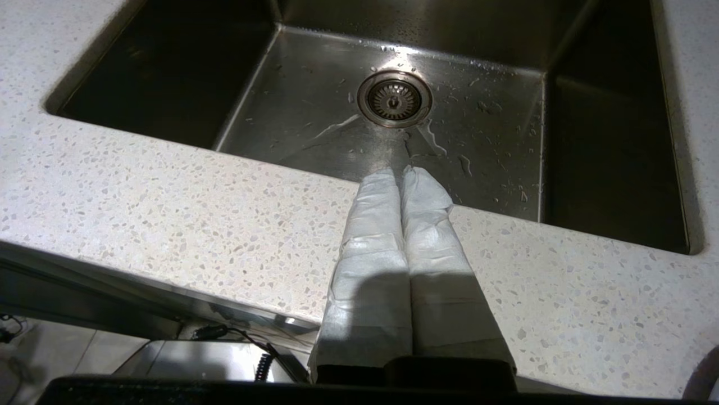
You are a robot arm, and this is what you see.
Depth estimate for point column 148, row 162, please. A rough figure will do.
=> approximately 0.27 meters
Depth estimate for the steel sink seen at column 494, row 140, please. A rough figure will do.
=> approximately 0.55 meters
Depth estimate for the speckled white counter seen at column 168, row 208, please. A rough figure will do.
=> approximately 0.25 meters
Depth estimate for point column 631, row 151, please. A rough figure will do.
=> approximately 0.34 meters
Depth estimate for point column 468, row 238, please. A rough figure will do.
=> approximately 0.24 meters
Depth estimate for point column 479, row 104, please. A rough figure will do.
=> approximately 0.58 meters
